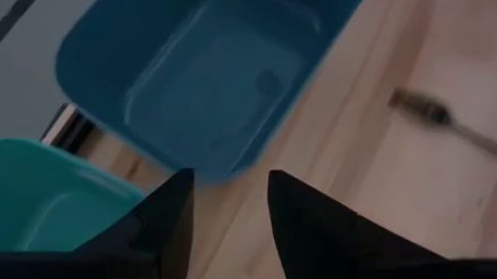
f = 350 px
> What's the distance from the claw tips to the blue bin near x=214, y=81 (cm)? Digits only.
28.7
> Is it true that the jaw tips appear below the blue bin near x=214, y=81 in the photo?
yes
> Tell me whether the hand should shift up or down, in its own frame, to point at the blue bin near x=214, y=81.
down
